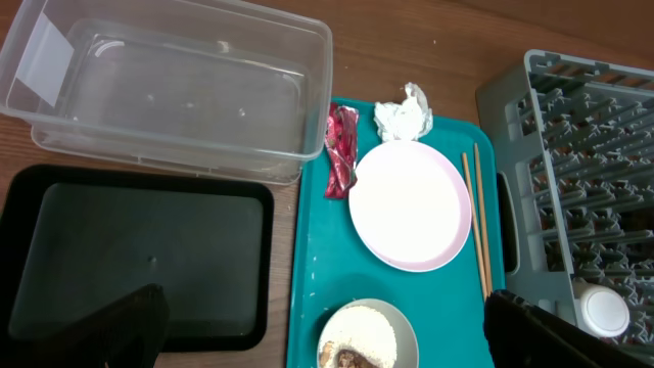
For the crinkled red wrapper to end up at the black tray near (117, 231), does it shift right or left?
Answer: Left.
Does the claw lie to the left of the bowl near (405, 335) here?
Answer: Yes.
If the robot picked up the bowl near (405, 335), which way would it have to carry it in the image to reach the crinkled red wrapper, down or up?
Answer: Up.
can you tell me if the bowl near (405, 335) is down or up from the black tray near (117, 231) in the picture?
Answer: Down.
Would a 0.11 meters forward shift leave the gripper's fingertips beyond the bowl near (405, 335)?
Answer: No.
Is a 0.3 meters forward movement of the gripper going to overshoot the black tray near (117, 231) with the fingertips?
Answer: Yes.
